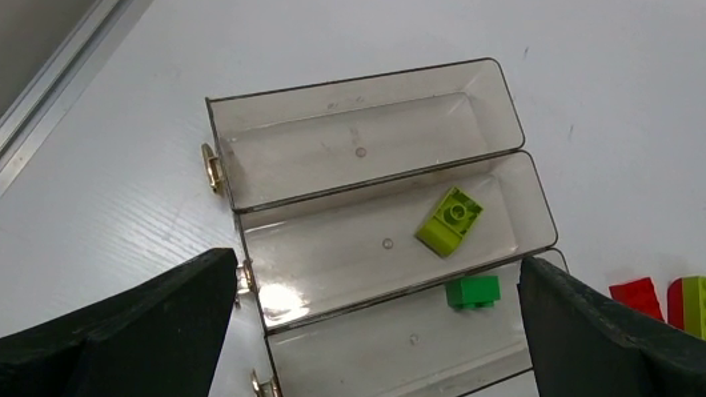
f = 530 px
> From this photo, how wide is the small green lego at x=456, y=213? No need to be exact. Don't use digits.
thirty-three millimetres
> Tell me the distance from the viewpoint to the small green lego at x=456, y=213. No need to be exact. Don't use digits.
four hundred thirty-two millimetres
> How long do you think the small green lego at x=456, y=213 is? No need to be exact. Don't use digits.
fifty-three millimetres
